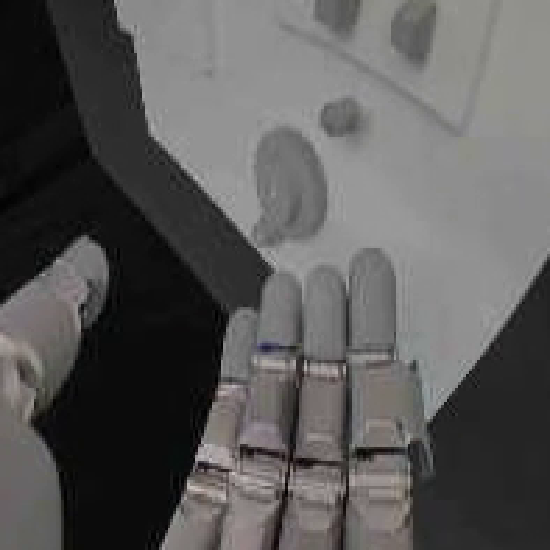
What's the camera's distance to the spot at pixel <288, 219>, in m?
0.240
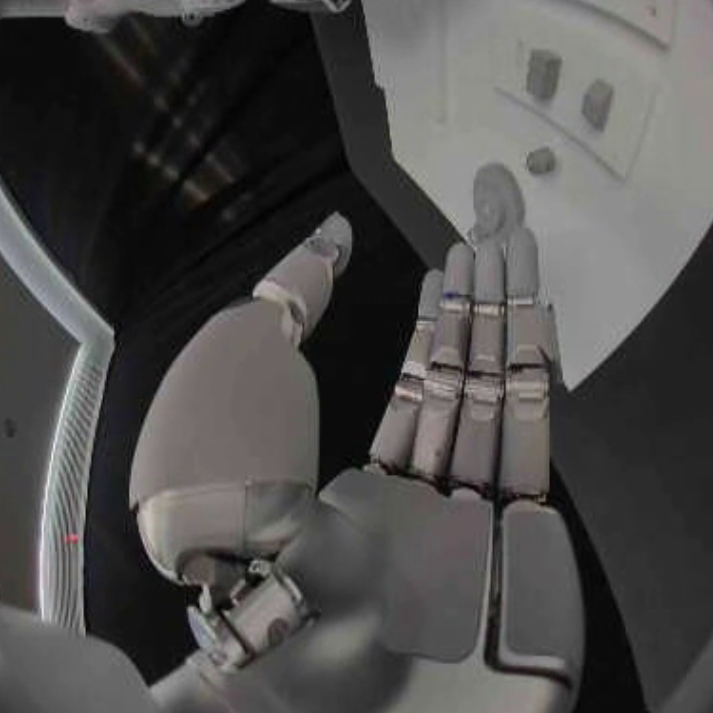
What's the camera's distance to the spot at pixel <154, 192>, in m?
0.909
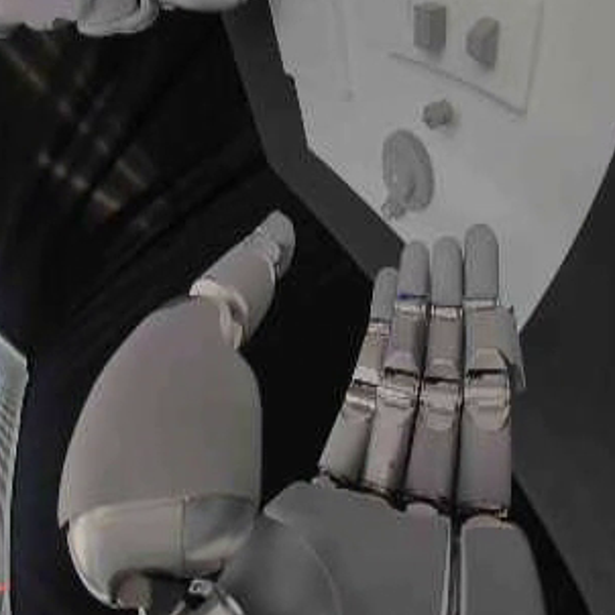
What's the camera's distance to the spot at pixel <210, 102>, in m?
0.964
